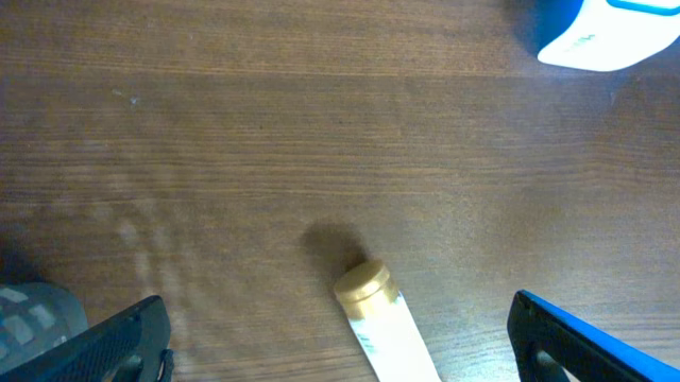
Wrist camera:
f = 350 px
distance from the surface at (584, 315) to the surface at (443, 71): 27.8cm
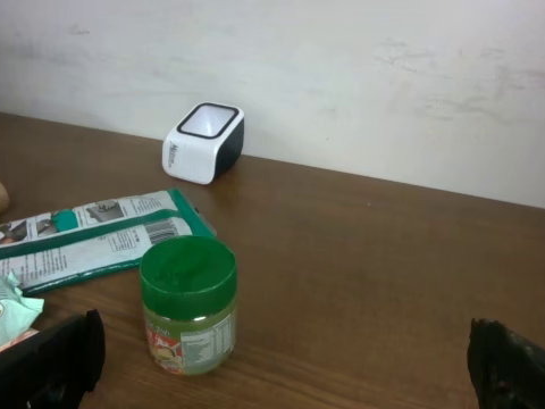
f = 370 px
distance from the surface at (477, 53) to the surface at (42, 174): 63.9cm
